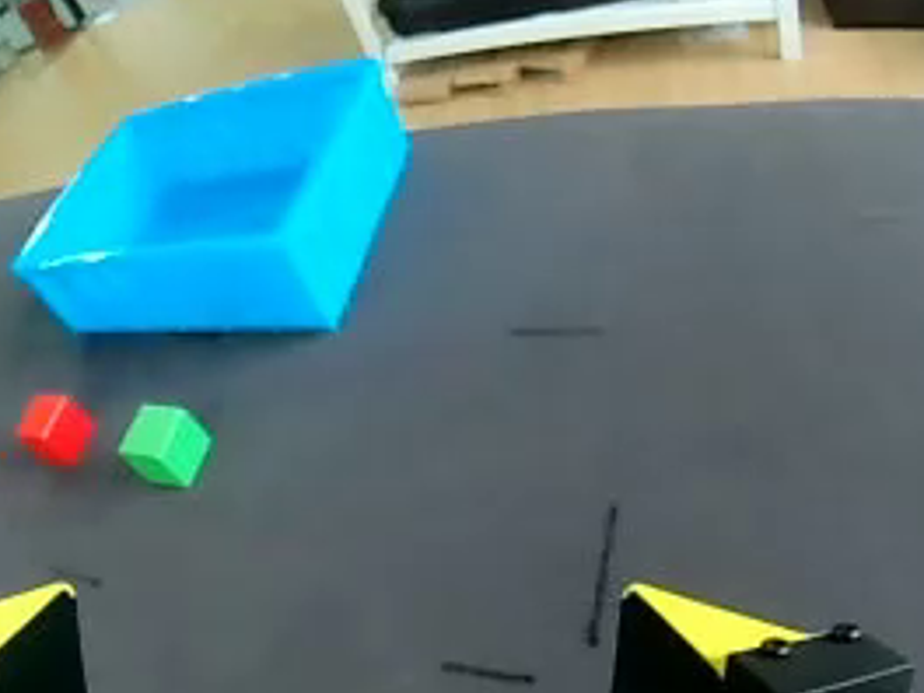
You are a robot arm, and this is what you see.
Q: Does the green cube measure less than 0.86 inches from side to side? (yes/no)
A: no
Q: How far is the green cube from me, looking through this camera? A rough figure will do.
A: 14 inches
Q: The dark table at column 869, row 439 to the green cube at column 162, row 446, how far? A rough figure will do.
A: 13 inches
